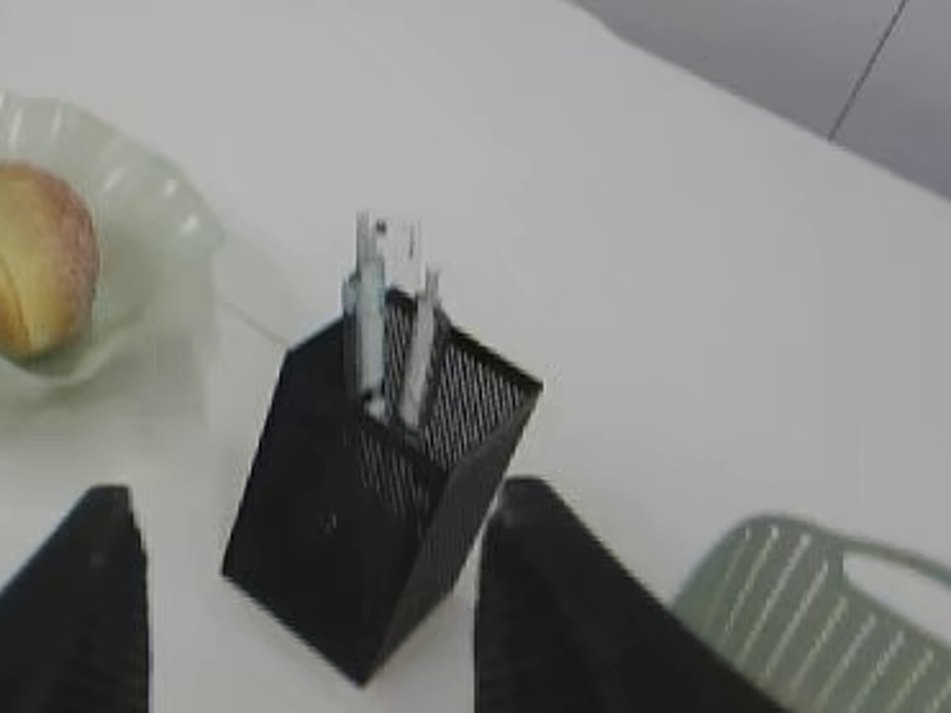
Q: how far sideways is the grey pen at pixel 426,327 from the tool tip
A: 5.0 cm to the right
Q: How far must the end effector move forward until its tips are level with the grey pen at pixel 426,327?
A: 31.7 cm
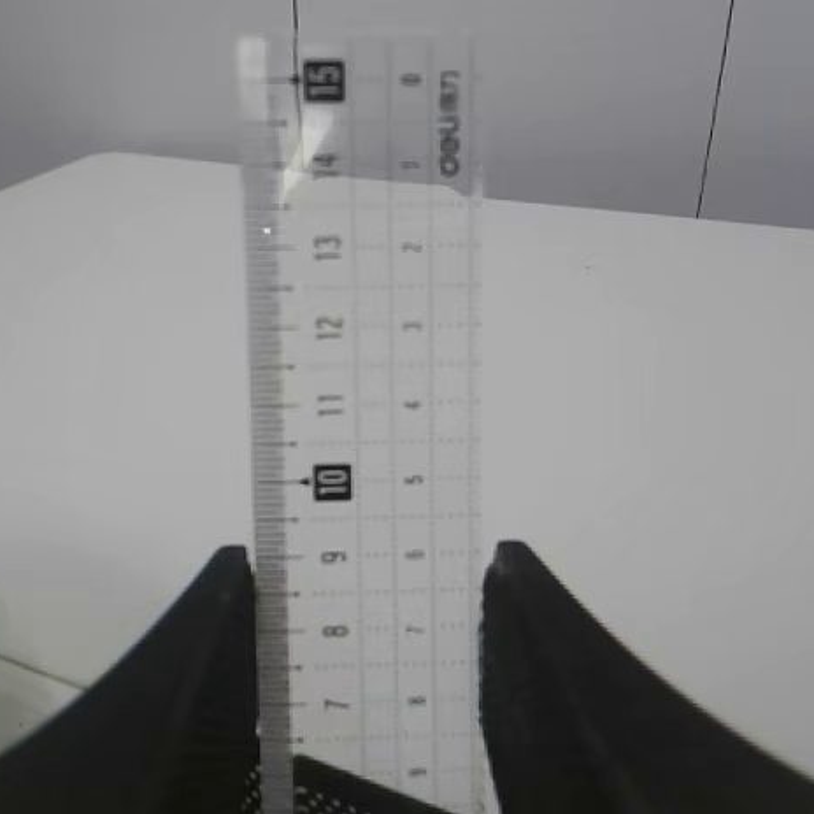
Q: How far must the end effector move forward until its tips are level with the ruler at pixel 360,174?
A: 1.0 cm
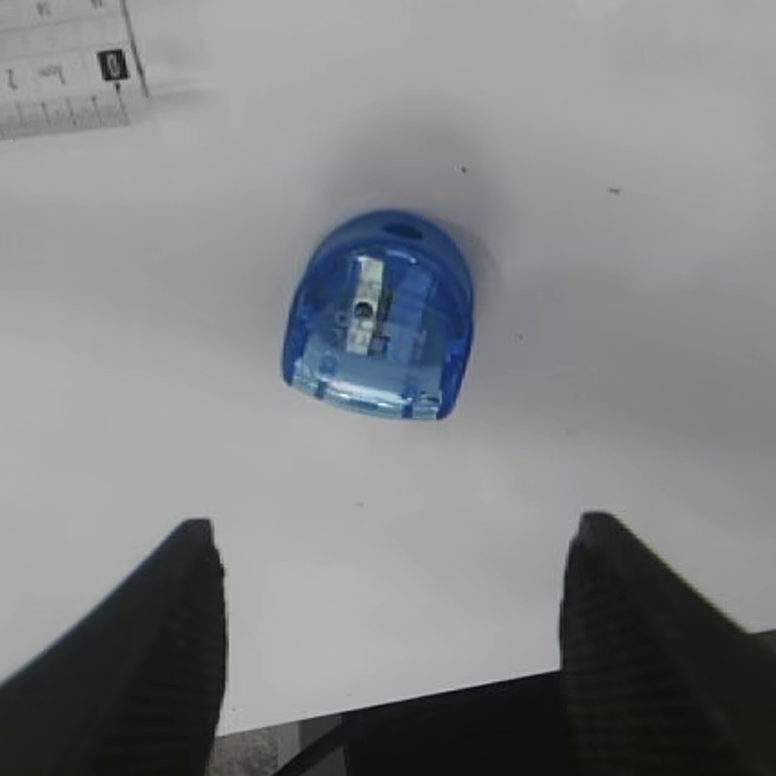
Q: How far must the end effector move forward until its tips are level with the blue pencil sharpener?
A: 5.6 cm
